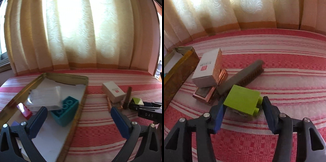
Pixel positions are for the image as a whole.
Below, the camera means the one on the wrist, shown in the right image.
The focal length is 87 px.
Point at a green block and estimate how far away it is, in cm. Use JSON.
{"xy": [241, 97], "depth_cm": 10.4}
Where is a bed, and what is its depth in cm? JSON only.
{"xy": [299, 63], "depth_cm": 16.1}
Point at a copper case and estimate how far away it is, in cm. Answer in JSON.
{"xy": [206, 94], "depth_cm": 13.0}
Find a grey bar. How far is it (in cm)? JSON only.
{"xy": [243, 75], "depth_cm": 13.3}
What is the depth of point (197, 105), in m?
0.138
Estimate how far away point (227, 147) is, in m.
0.087
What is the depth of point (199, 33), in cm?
33.6
